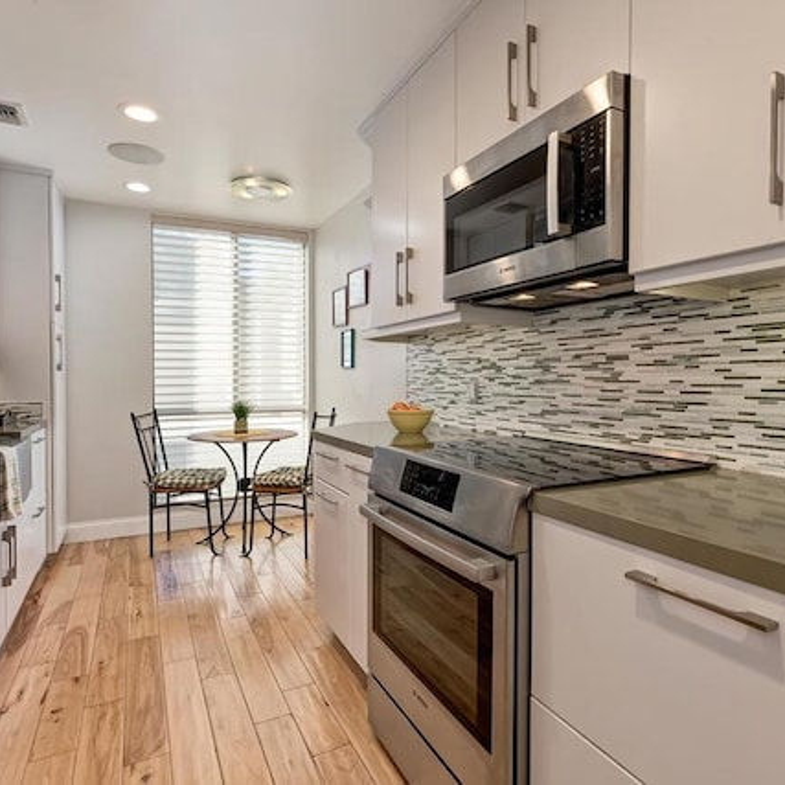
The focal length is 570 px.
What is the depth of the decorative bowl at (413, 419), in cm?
229.7
